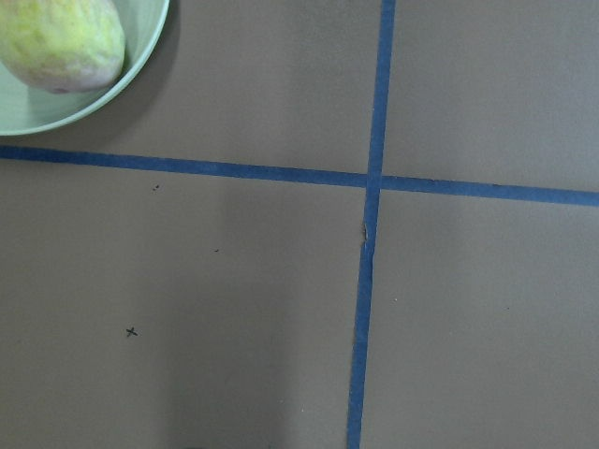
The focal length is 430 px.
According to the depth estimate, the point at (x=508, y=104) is 316 millimetres from the camera.
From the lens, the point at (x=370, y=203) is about 315 millimetres away.
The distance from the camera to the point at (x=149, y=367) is 314 millimetres.
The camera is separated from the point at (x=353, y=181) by 317 millimetres.
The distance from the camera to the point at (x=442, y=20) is 321 millimetres.
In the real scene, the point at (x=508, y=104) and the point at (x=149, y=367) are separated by 325 millimetres, point to point.
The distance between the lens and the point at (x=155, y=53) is 326 millimetres.
